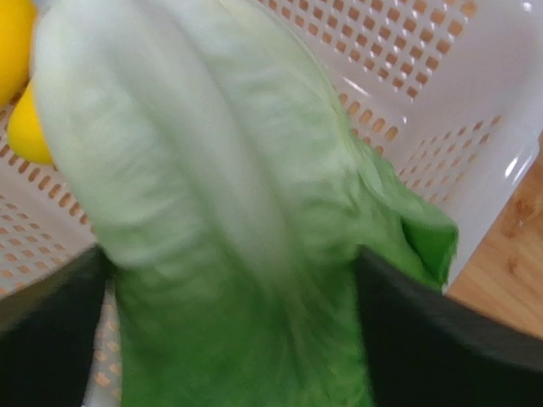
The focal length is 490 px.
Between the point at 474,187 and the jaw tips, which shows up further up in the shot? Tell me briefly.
The point at 474,187 is further up in the shot.
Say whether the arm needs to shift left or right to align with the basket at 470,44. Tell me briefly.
Confirmed: right.
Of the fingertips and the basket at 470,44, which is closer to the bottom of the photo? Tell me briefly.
The fingertips are nearer the bottom of the photo than the basket at 470,44.
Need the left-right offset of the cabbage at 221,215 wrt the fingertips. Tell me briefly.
About 0.1 in to the left.
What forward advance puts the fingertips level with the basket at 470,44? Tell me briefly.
4.7 in or so.
